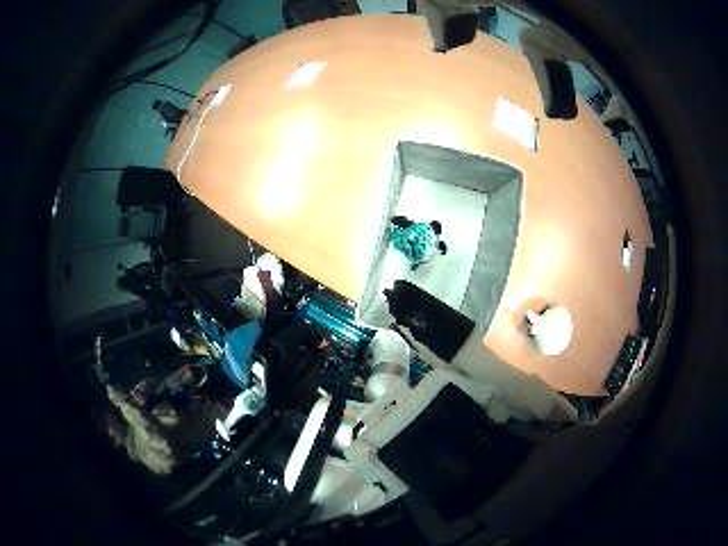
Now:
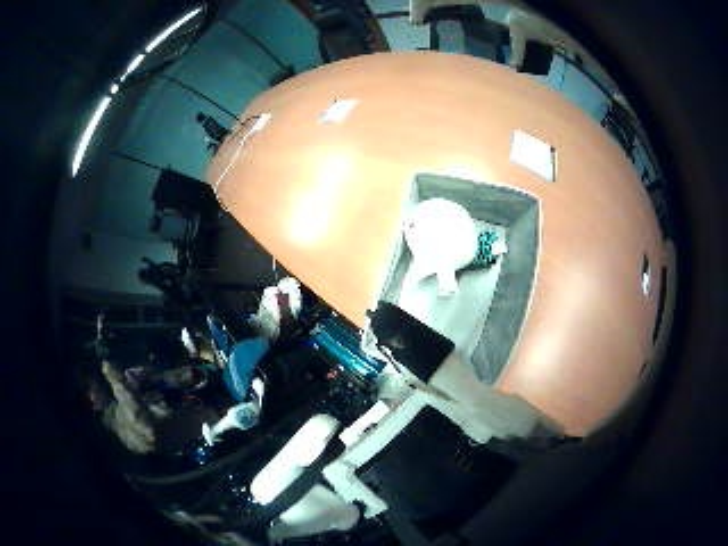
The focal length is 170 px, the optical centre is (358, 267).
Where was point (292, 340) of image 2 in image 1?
[280, 316]
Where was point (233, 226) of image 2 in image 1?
[199, 210]
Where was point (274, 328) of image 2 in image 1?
[260, 308]
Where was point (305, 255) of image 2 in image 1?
[286, 234]
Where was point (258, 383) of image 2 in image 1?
[258, 367]
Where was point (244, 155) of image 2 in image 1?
[205, 134]
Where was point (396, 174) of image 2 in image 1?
[375, 139]
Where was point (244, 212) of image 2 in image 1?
[212, 195]
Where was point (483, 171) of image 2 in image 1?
[466, 140]
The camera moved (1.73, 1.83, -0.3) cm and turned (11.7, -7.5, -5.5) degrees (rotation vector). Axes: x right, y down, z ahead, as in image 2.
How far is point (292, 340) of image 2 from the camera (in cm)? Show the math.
Match in image 1: (280, 316)
Lens distortion: small
Corrected for the turn = (280, 316) rotated by (-11.7, 7.5, 5.5) degrees = (295, 345)
Parallax in y = 345 - 340 = 5 px, too small to triangulate
Depth: about 100.3 cm
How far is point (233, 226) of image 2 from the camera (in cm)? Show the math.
Match in image 1: (199, 210)
Lens distortion: too large to triangulate
Depth: about 241.2 cm
